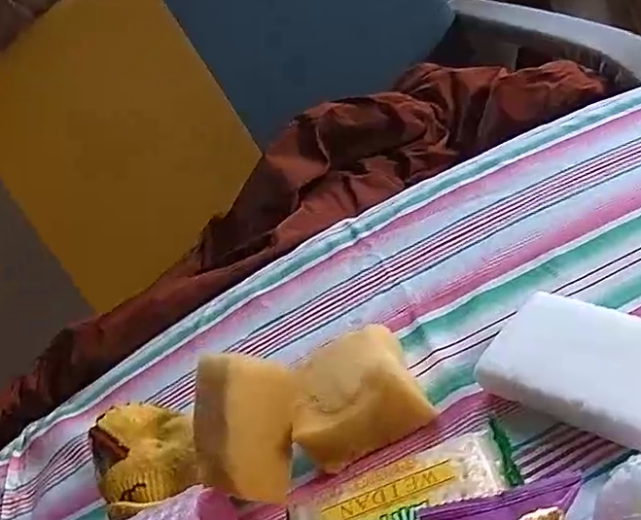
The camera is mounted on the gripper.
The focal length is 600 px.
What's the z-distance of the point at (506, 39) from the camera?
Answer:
30 in from the camera.
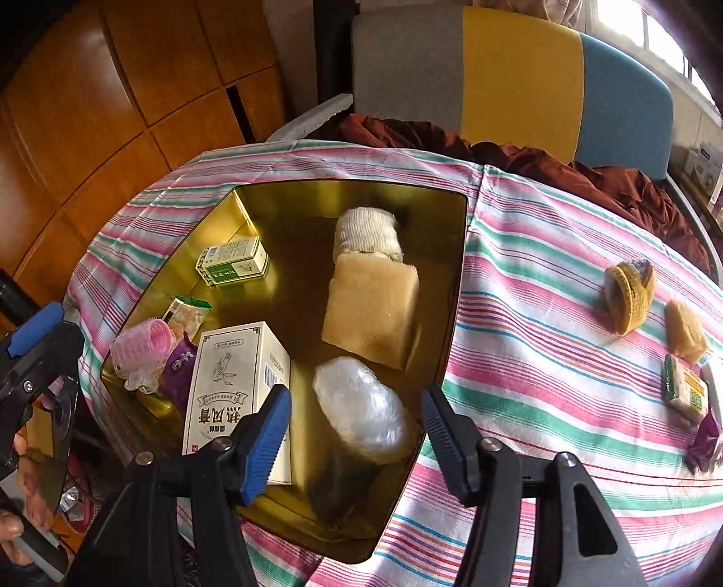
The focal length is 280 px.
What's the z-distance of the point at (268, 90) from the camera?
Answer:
36 in from the camera.
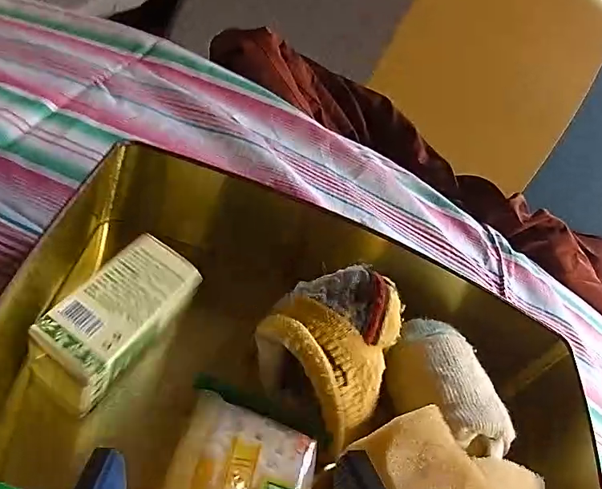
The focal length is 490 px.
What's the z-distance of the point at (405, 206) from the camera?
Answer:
15 in from the camera.
